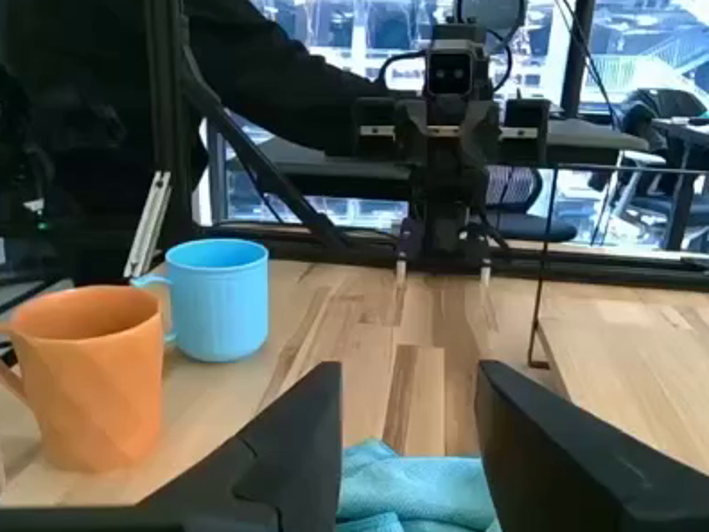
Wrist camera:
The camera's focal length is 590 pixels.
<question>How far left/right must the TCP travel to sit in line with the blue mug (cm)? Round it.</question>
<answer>left: 13 cm</answer>
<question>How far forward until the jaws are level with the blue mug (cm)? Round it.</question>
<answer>35 cm</answer>
